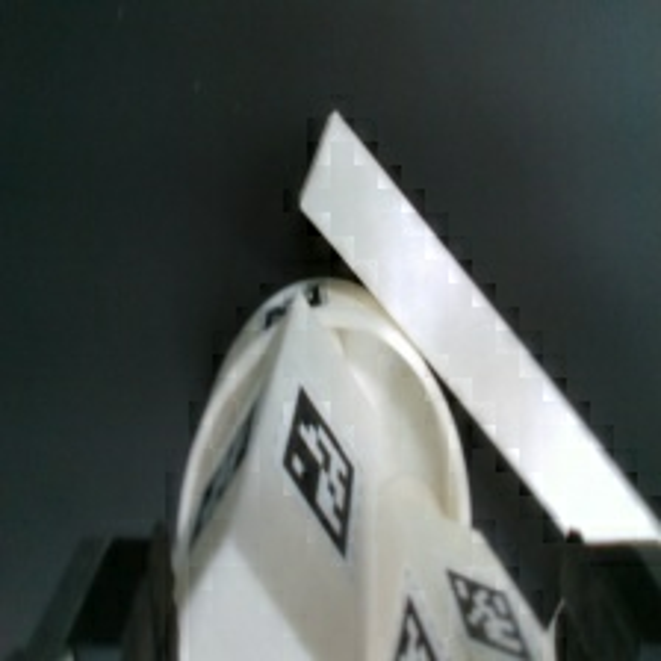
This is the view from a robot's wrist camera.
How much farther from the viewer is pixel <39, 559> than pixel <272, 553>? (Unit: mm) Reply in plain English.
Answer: Close to 96 mm.
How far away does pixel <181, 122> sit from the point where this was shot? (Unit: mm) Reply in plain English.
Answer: It's about 172 mm away.
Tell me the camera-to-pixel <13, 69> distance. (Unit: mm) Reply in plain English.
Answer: Depth: 165 mm.
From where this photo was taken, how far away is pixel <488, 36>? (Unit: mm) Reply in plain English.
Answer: The camera is 178 mm from pixel <488, 36>.
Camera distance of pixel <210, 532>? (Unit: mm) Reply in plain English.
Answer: It's roughly 92 mm from the lens.
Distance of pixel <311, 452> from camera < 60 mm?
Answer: No.
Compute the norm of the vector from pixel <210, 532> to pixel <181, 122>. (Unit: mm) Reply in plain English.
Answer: Looks like 108 mm.
